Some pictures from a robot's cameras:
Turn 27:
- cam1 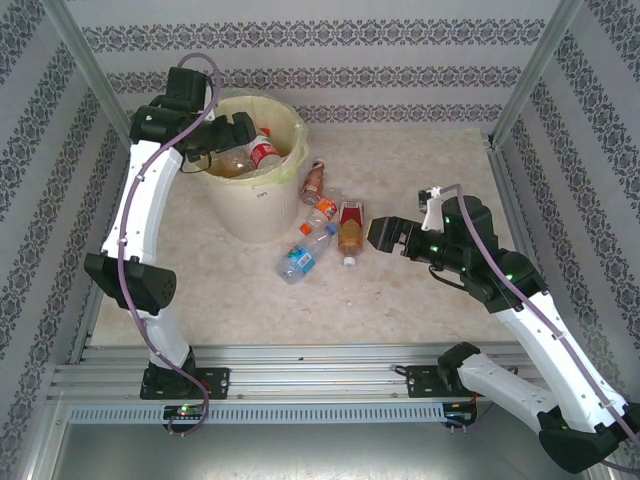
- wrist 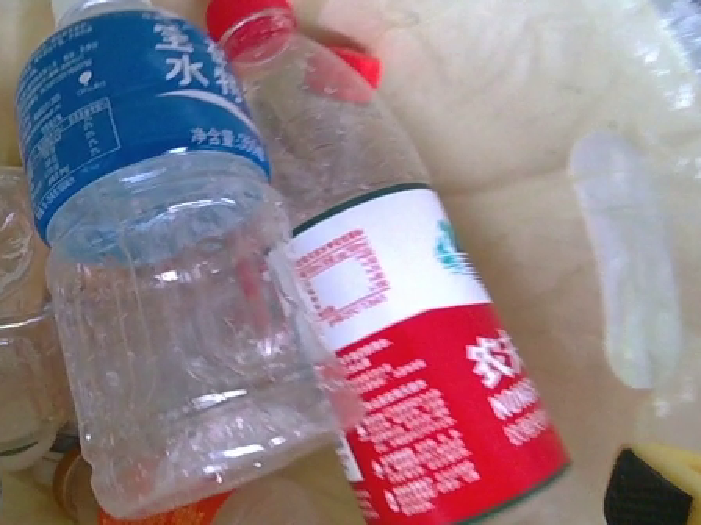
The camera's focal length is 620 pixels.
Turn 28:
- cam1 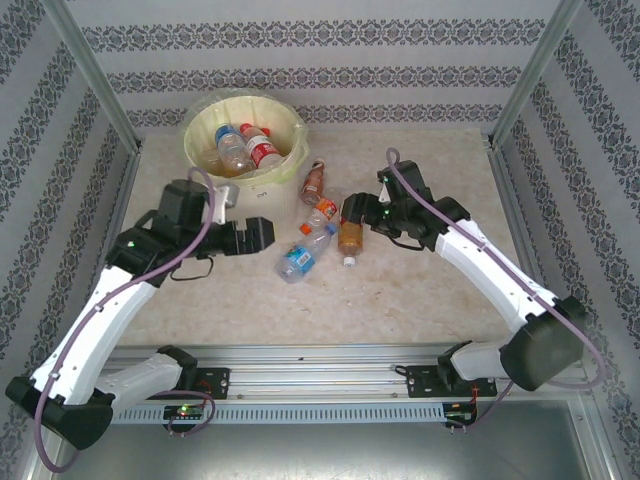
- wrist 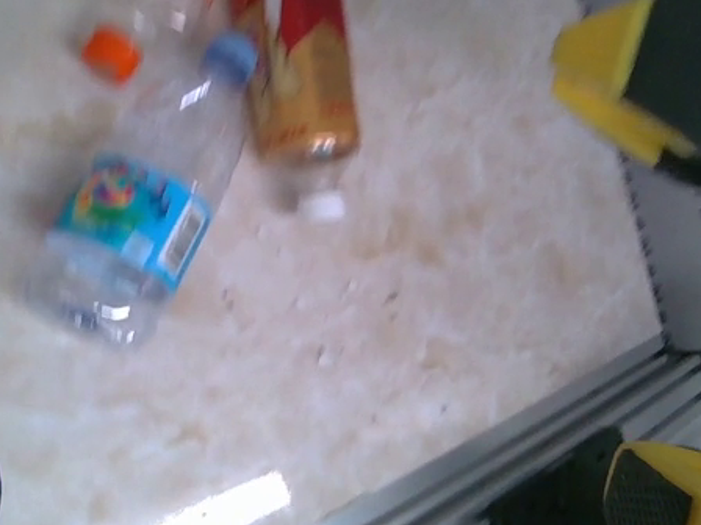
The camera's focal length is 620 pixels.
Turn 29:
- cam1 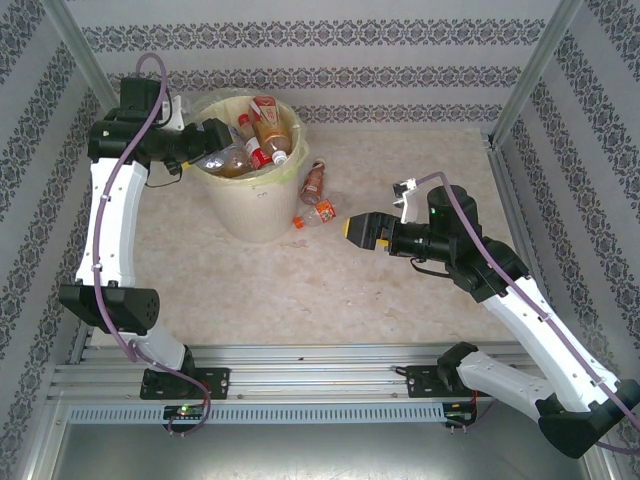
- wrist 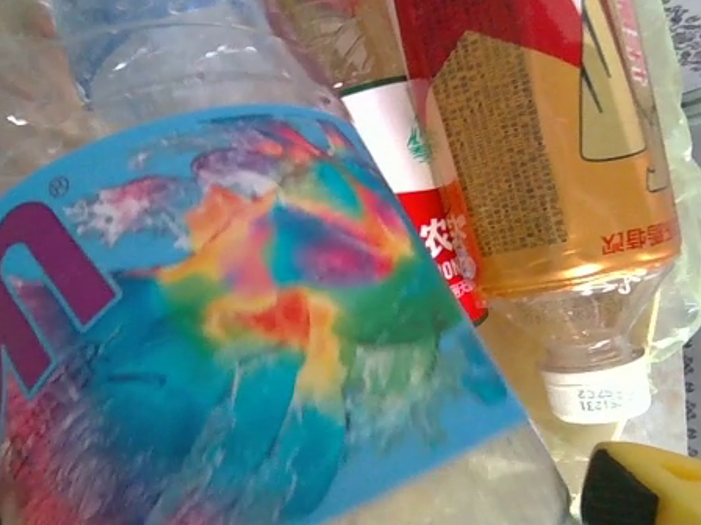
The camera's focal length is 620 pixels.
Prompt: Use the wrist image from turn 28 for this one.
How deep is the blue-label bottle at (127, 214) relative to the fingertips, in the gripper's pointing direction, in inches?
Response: Around 7.8 in forward.

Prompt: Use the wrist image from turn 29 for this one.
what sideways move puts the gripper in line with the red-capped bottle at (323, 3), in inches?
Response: That's 0.3 in right.

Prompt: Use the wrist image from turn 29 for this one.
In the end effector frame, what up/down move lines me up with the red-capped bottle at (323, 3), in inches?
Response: Approximately 2.1 in up.

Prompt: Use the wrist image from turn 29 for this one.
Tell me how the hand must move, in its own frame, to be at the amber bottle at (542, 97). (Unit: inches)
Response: Approximately 2.6 in right, 1.3 in up and 4.0 in forward.

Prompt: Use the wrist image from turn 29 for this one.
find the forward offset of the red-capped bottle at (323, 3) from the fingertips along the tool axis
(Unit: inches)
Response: About 6.5 in along the axis.

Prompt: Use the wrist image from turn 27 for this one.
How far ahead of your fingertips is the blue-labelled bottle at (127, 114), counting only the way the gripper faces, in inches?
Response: Roughly 2.9 in ahead of the tips.

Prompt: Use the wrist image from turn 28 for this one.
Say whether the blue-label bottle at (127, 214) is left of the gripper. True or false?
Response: true

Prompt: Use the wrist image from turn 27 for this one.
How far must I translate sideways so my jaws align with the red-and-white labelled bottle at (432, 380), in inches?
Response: I'd say 1.4 in right.

